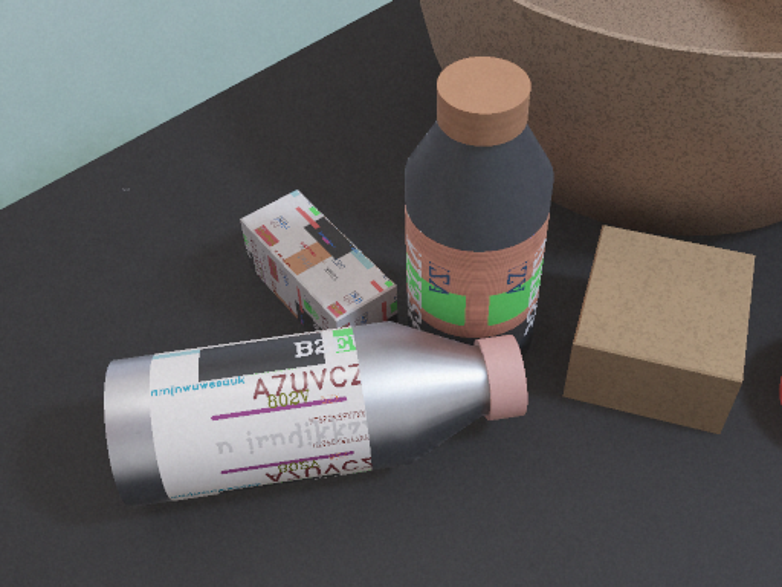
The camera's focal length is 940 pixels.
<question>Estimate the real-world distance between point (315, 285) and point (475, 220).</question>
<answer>3 inches</answer>
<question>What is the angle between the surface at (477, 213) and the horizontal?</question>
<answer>62 deg</answer>
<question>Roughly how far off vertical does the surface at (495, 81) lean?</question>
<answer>90 deg</answer>
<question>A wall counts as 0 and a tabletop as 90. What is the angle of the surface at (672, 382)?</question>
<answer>0 deg</answer>
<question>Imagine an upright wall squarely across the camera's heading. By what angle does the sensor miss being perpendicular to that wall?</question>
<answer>41 deg</answer>
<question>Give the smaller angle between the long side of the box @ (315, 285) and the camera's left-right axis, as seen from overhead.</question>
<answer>53 deg</answer>
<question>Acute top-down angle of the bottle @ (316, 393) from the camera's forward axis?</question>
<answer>83 deg</answer>
